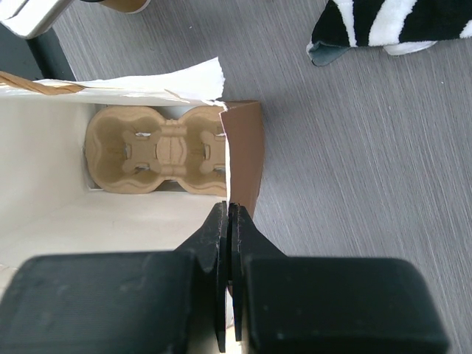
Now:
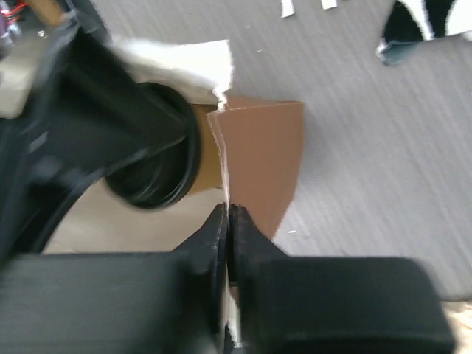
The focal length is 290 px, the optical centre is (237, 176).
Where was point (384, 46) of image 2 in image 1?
[313, 45]
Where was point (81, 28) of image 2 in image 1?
moved
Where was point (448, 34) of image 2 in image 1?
[370, 44]
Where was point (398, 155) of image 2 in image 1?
[315, 156]
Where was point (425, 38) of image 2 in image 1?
[351, 44]
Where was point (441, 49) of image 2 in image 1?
[367, 57]
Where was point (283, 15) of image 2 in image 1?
out of view
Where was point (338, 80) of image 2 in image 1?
[267, 72]
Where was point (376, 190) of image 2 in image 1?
[290, 187]
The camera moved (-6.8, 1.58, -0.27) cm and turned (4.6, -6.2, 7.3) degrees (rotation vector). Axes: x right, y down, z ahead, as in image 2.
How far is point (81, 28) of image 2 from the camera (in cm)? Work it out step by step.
Same point in image 1: it moved, so can't triangulate
Estimated depth ≈ 11.0 cm
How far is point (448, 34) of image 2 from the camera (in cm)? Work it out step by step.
Same point in image 1: (370, 44)
Lens distortion: small
With the camera's turn undone = (370, 44) rotated by (-4.6, 6.2, -7.3) degrees = (387, 47)
Parallax in x = 387 - 448 = -61 px
Pixels from centre = 387 - 237 = 150 px
Depth = (focal length × move right - pixels from centre × move ahead) / parallax = (290 × (-6.8) - 150 × (-0.27)) / (-61) = (-1972 - (-40.5)) / (-61) = -1931.5 / (-61) = 31.7 cm
